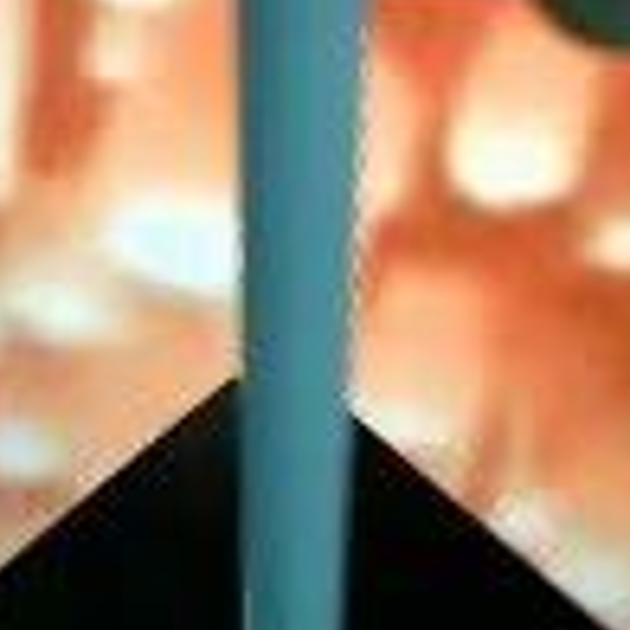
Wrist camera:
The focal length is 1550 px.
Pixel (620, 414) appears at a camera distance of 18.4cm.
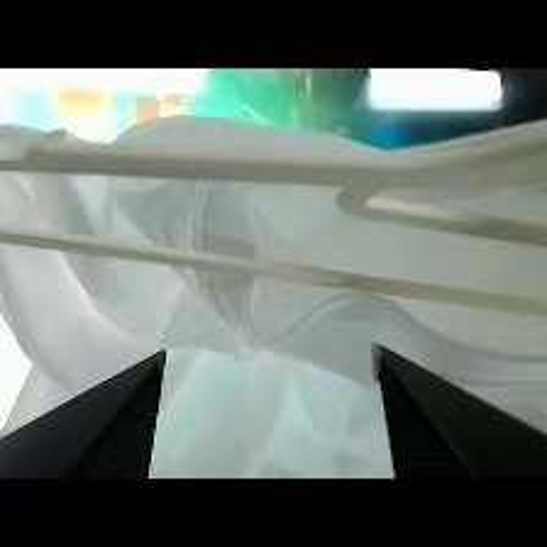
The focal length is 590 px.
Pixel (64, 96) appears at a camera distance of 33.6cm.
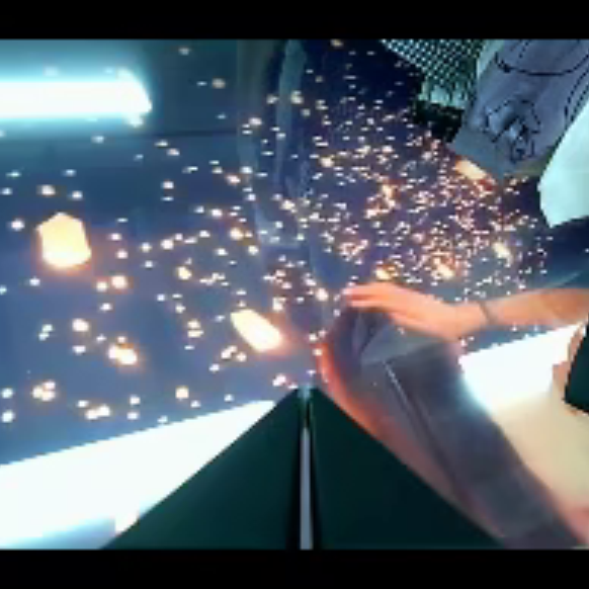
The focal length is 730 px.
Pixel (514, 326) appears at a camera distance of 78.4cm.
